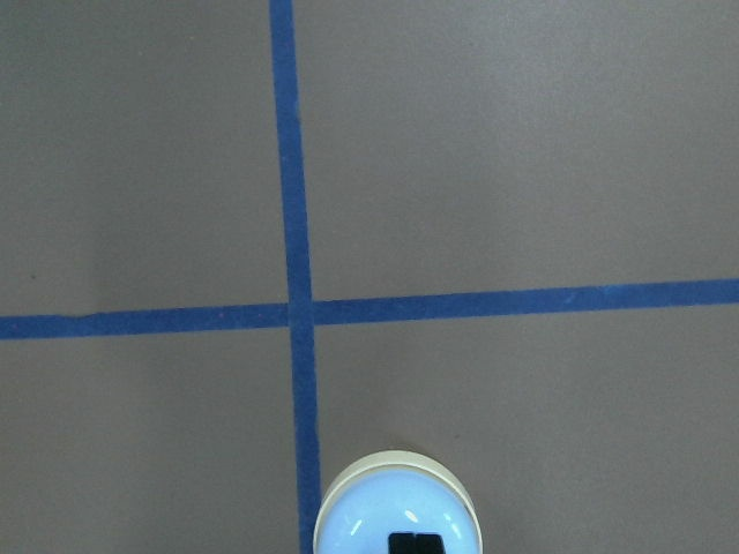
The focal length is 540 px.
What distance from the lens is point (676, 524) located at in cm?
20.9

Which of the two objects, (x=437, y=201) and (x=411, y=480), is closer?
(x=411, y=480)

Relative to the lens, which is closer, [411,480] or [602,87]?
[411,480]

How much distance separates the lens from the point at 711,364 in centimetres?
21.1

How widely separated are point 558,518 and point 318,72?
20.5 cm

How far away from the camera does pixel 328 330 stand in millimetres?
219

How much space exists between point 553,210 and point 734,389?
3.93 inches

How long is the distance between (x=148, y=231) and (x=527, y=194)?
0.515 feet

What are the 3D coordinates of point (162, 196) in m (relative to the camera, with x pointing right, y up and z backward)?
(-0.086, 0.033, -0.224)

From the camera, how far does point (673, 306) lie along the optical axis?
21.2 cm

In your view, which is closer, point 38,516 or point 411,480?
point 411,480

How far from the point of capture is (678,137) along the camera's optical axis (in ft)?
0.704

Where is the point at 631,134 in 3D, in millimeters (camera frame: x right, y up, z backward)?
(106, 57, -215)

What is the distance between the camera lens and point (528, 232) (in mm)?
216

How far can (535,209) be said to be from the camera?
8.51 inches

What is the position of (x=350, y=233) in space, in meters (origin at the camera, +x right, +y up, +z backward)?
(-0.007, 0.018, -0.220)

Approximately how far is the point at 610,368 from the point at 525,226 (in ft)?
0.215

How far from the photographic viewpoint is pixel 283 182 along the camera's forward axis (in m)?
0.222

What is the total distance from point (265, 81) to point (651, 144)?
0.160 metres

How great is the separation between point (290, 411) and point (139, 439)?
0.210 feet

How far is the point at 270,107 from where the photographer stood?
0.223 meters
